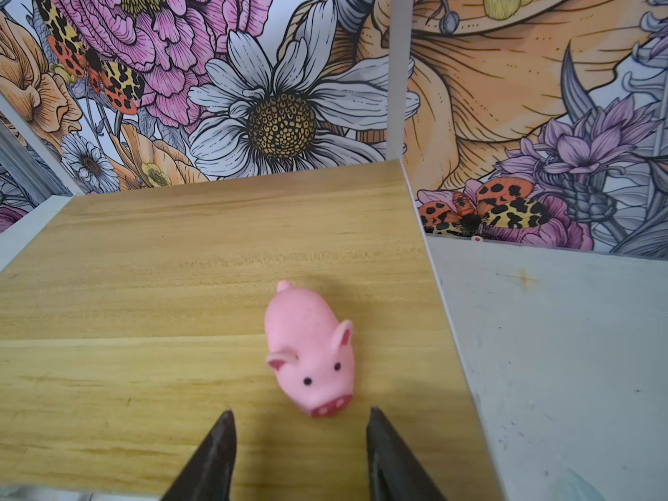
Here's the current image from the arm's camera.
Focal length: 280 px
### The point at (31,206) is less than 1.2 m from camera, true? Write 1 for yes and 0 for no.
1

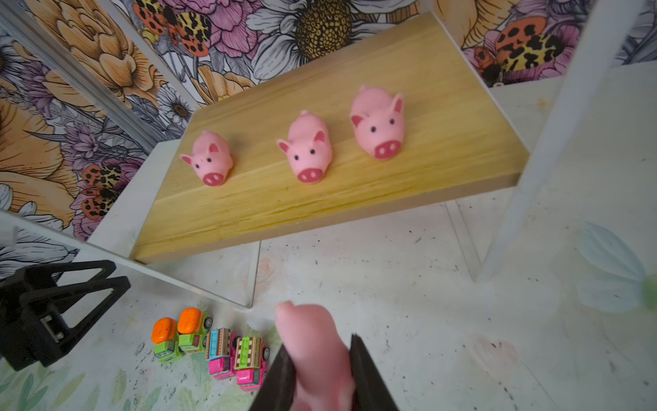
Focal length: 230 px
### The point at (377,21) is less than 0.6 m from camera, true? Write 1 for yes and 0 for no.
1

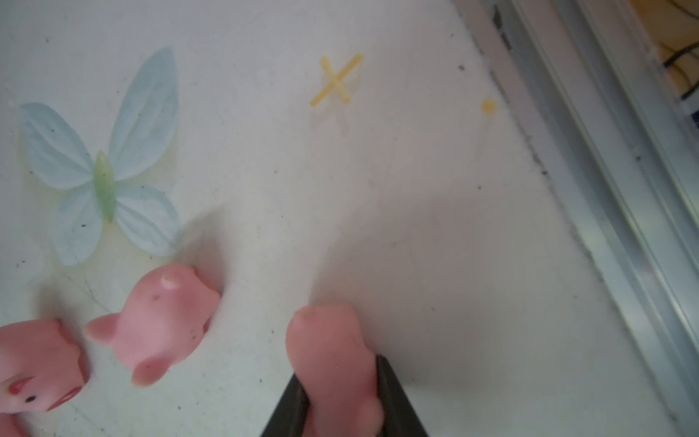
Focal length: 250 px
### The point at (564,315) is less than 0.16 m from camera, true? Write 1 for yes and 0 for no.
1

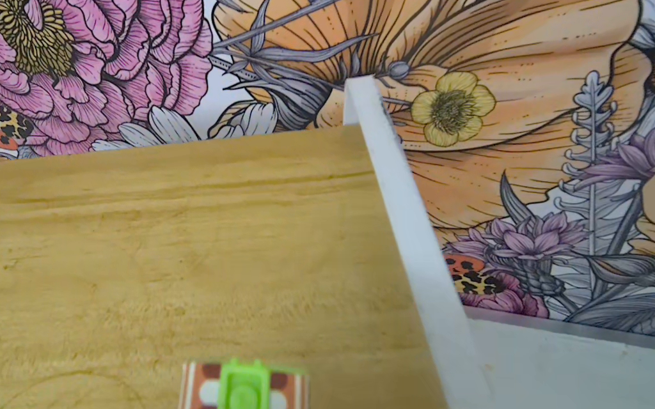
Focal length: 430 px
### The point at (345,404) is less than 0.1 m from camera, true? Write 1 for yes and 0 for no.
0

